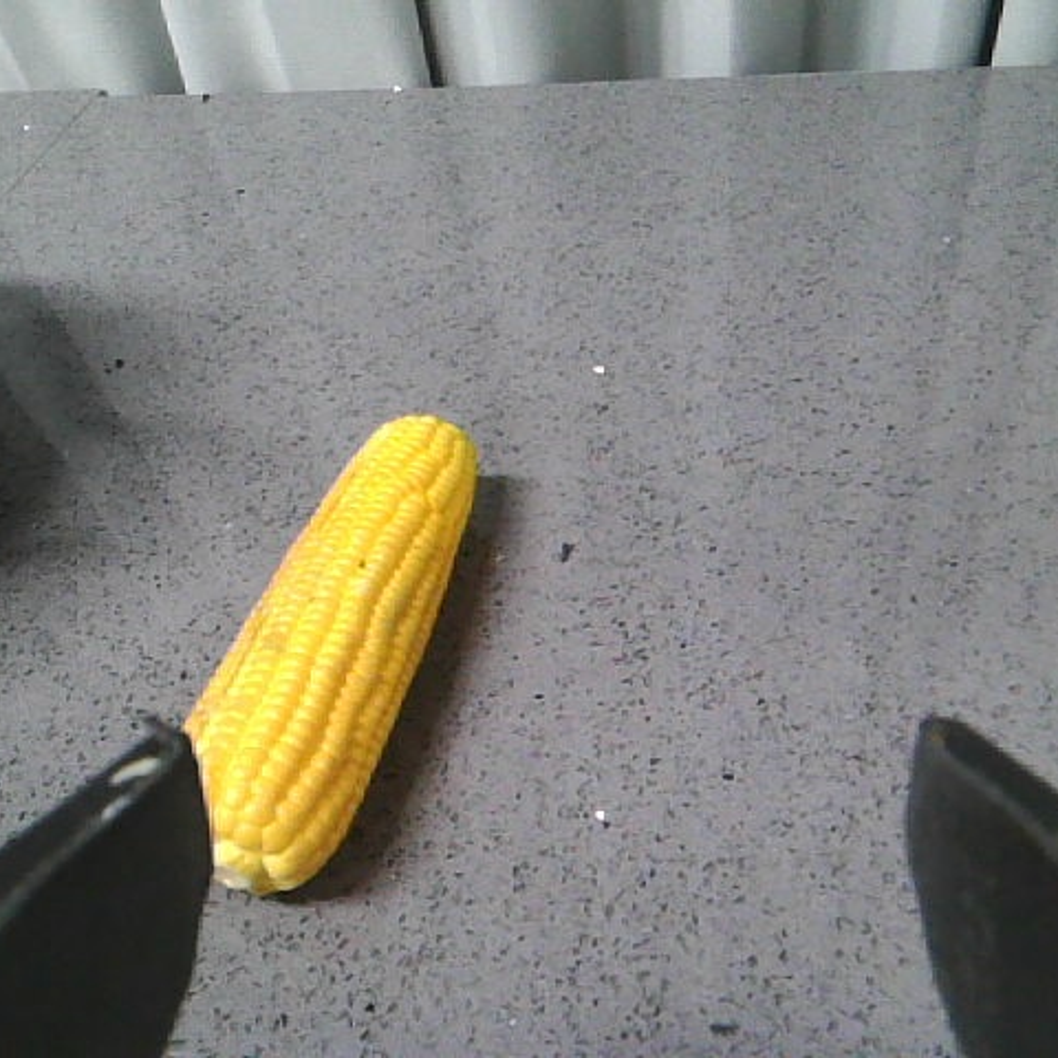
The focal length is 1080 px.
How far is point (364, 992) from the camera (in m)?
0.267
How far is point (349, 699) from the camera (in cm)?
28.1
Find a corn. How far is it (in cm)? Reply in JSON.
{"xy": [292, 717], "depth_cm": 27.2}
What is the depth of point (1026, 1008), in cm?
8.5
